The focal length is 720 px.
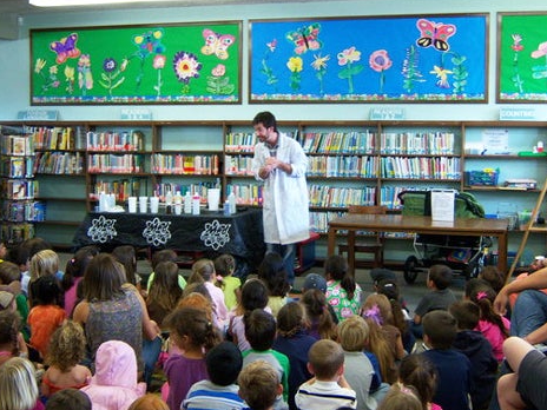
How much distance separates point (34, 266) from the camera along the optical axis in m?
4.45

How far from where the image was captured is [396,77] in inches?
334

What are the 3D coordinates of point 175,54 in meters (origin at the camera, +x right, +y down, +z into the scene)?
(-1.27, -1.94, 9.25)

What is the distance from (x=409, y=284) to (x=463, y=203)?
3.42 feet

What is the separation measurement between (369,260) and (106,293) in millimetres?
5374

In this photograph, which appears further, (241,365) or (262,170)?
(262,170)

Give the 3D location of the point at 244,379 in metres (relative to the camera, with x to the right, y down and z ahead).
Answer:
(-0.10, 0.60, 2.44)

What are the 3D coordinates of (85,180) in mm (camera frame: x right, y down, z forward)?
(-2563, -329, 9752)

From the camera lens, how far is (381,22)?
8522 mm

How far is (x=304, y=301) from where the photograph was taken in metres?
3.82

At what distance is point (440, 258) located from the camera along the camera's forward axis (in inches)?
296

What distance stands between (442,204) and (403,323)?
8.83 ft

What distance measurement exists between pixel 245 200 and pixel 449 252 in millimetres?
2656

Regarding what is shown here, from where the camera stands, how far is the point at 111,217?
7.17 m

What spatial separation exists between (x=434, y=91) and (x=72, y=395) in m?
6.93

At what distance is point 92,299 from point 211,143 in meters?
5.78

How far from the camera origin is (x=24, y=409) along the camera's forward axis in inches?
95.8

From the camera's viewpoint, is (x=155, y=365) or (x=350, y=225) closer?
(x=155, y=365)

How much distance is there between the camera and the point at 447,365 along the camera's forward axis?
125 inches

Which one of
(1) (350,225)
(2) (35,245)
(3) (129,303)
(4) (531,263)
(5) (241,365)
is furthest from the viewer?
(4) (531,263)

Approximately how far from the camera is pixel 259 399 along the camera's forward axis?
2.40 metres

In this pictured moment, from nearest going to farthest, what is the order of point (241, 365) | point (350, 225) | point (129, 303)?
point (241, 365) < point (129, 303) < point (350, 225)

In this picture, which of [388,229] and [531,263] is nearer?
[388,229]
